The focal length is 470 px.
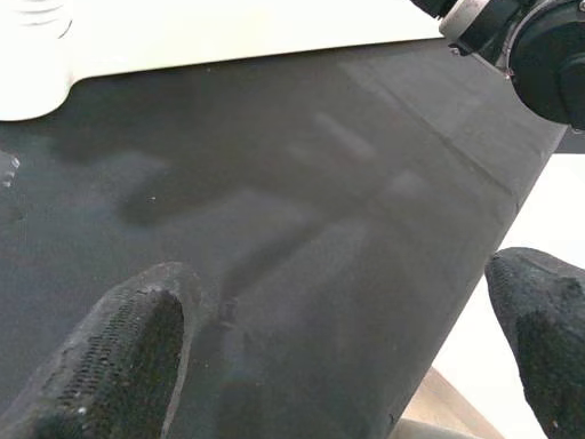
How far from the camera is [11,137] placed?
0.22m

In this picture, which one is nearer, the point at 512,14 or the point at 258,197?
the point at 512,14

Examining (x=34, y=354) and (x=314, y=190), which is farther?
(x=314, y=190)

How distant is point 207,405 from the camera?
0.593 feet

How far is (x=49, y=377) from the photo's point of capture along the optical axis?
6.5 centimetres

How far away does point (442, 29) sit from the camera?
0.740ft

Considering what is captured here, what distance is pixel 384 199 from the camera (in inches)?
11.95

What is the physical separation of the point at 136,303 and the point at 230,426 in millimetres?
121

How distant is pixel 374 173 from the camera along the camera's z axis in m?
0.32

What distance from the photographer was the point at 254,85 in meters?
0.32

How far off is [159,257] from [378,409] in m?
0.12

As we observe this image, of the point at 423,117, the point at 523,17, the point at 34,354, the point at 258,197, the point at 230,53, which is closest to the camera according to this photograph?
the point at 34,354

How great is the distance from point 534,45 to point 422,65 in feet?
0.88

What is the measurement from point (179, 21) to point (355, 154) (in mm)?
140

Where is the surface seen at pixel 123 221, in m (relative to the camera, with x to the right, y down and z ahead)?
(-0.077, 0.001, 0.215)

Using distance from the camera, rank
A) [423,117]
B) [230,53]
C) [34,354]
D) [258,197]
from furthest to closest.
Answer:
[423,117]
[230,53]
[258,197]
[34,354]

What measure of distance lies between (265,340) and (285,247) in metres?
0.05

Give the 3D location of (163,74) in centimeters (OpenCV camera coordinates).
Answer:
(-7.8, -8.8, 28.7)

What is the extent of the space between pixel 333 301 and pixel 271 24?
0.21m

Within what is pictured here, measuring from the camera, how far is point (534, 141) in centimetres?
44.7

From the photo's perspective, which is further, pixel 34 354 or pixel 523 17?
pixel 523 17

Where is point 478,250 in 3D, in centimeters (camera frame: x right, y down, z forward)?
(12.6, 2.2, 30.8)

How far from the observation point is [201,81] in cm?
29.9
